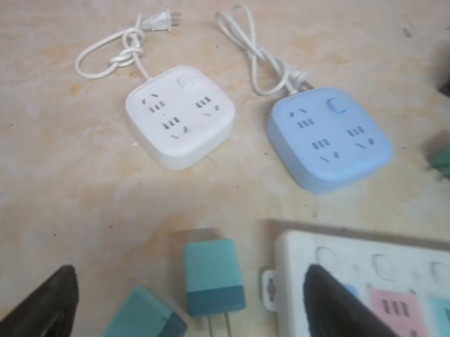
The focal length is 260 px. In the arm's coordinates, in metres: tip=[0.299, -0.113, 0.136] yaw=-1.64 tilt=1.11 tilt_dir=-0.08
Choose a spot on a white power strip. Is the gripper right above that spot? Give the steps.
White power strip: pixel (180, 111)
Going straight down, the gripper lands at: (185, 315)
Error right in the picture ≈ -0.004 m
Error up in the picture ≈ 0.163 m
Picture right, in the arm's axes = (cos(yaw), sin(yaw)) = (cos(-1.64), sin(-1.64)) = (-0.069, -0.998)
Picture up, in the arm's axes = (-sin(yaw), cos(yaw)) = (0.998, -0.069)
Move = error right × picture right + error up × picture up = -0.004 × (-0.069, -0.998) + 0.163 × (0.998, -0.069) = (0.163, -0.007) m
Goal = tip + move = (0.299, -0.113) + (0.163, -0.007) = (0.462, -0.120) m
Distance to move = √(0.163² + (-0.007)²) = 0.163 m
Lined up (within 0.02 m)? 0.163 ≥ 0.02, so no
